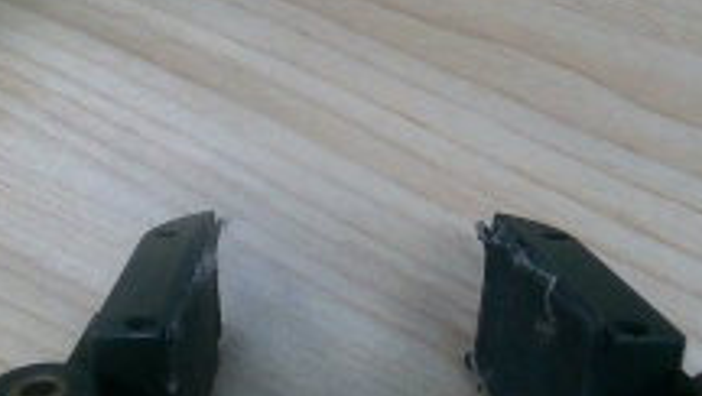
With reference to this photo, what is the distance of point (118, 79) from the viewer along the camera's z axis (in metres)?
0.14

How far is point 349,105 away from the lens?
13.8 cm

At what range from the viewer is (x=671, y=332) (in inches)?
2.70

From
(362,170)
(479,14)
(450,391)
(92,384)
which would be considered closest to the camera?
(92,384)

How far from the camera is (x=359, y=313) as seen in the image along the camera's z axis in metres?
0.11

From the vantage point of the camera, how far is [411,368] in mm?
109

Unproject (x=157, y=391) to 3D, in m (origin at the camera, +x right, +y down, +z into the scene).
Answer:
(-0.019, 0.019, 0.066)

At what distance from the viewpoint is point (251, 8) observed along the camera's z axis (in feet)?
0.50

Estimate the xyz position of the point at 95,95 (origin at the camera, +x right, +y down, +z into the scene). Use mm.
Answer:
(-49, -20, 134)

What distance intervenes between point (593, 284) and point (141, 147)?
8.4cm

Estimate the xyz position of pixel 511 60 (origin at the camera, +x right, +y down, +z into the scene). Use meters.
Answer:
(0.032, -0.028, 0.148)

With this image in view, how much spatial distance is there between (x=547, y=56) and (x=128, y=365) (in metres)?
0.11

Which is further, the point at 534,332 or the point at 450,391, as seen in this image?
the point at 450,391

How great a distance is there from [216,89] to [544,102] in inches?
2.51

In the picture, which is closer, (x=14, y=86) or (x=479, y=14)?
(x=14, y=86)

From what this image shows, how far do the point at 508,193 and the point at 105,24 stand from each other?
0.09 m

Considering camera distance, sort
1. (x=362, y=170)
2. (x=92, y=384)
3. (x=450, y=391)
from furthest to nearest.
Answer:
(x=362, y=170), (x=450, y=391), (x=92, y=384)

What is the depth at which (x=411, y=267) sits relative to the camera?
119mm

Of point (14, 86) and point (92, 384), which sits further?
point (14, 86)

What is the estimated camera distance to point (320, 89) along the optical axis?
0.14 metres

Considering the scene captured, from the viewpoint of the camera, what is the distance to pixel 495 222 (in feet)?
0.32

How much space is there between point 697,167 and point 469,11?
55mm

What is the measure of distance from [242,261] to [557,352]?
2.27 inches
